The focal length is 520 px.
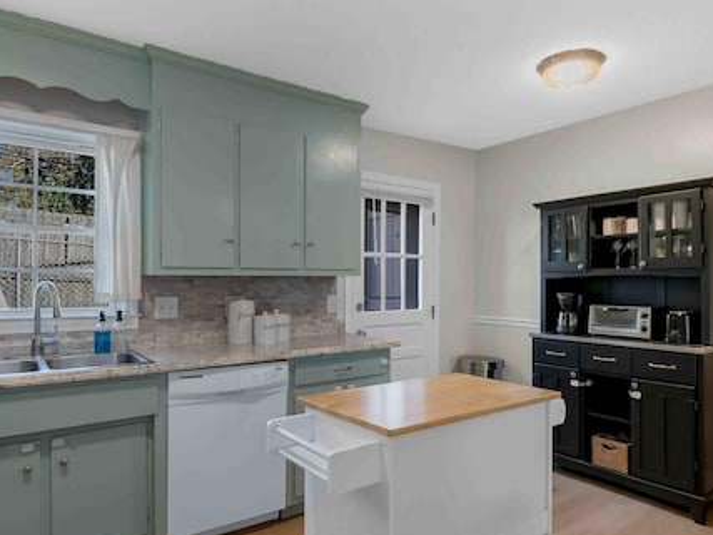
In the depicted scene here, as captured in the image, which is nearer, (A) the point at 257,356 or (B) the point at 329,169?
(A) the point at 257,356

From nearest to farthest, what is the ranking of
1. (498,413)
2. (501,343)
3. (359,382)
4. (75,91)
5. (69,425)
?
(498,413)
(69,425)
(75,91)
(359,382)
(501,343)

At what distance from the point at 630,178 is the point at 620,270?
718 mm

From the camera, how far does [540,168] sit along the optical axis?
416cm

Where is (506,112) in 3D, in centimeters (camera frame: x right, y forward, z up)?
(107, 370, 109)

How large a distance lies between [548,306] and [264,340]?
6.80ft

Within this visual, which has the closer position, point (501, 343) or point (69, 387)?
point (69, 387)

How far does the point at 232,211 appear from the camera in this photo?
2.98 metres

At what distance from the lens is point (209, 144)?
2.89 metres

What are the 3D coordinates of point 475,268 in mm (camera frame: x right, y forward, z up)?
(1068, 4679, -9)

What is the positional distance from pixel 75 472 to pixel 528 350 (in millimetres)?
3253

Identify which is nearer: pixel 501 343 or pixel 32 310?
pixel 32 310

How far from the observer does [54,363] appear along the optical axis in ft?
8.48

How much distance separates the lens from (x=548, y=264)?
3.73 m

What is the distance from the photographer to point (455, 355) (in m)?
4.53

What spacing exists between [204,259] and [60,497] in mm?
1287

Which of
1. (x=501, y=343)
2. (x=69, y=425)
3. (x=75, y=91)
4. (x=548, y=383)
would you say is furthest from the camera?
(x=501, y=343)

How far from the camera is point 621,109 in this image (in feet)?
11.8

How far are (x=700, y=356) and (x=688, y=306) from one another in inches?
18.3

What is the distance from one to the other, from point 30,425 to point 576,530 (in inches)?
105

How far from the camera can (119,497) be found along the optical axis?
7.66 feet

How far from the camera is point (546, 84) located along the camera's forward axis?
3.05 m

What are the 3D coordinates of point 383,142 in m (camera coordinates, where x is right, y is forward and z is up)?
(0.21, 4.10, 0.97)
